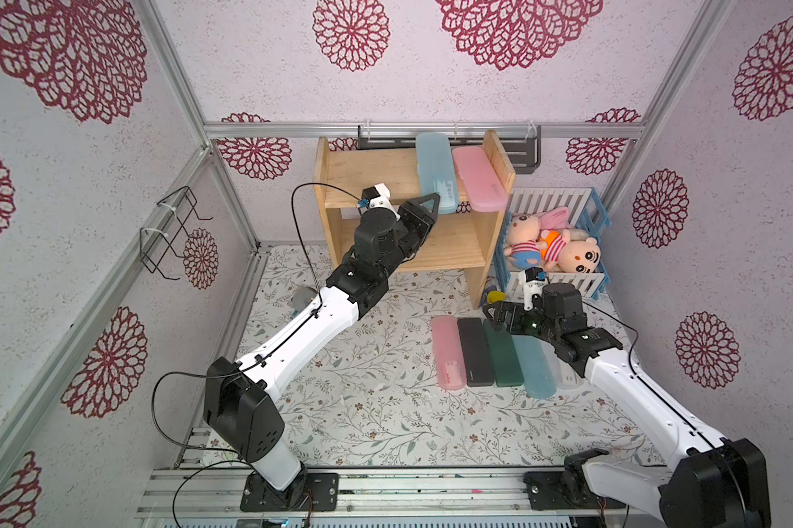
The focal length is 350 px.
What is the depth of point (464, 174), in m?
0.756
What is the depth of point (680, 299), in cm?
86.0
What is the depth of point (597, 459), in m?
0.656
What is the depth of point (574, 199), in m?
1.126
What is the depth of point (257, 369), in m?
0.448
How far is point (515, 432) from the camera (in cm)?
83.7
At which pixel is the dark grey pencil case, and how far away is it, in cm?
(478, 357), 94.3 cm
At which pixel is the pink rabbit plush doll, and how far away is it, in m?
(524, 250), 1.059 m
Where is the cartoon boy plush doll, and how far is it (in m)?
(558, 251), 1.055 m
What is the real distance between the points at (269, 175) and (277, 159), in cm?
6.7
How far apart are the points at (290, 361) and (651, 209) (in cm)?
101.8
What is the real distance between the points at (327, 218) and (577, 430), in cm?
76.6
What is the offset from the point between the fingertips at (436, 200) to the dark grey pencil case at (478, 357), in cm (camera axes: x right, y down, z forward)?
13.6, 37.2, 23.7
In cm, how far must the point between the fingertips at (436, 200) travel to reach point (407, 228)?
11.8
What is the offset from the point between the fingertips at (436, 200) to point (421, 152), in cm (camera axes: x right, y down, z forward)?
-2.4, -13.1, 10.4
